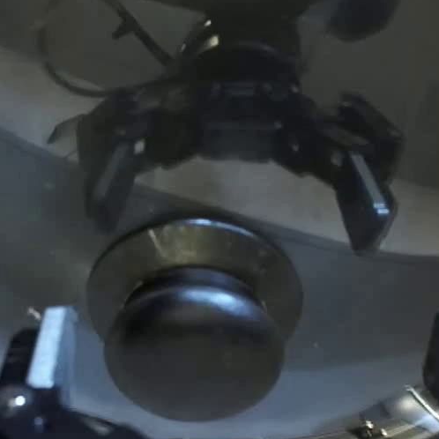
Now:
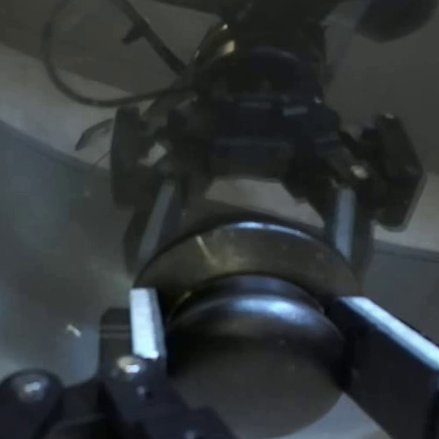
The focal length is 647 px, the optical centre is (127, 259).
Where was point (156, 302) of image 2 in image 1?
moved
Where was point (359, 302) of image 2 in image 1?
moved
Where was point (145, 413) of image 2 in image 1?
on the gripper
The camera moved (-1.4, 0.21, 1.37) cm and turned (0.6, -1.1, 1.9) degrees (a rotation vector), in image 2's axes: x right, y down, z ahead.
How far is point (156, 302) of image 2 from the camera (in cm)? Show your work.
Same point in image 1: it moved, so can't triangulate
Depth by eye ≈ 15.9 cm
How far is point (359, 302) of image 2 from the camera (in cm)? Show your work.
Same point in image 1: it moved, so can't triangulate
Depth by eye ≈ 16.1 cm
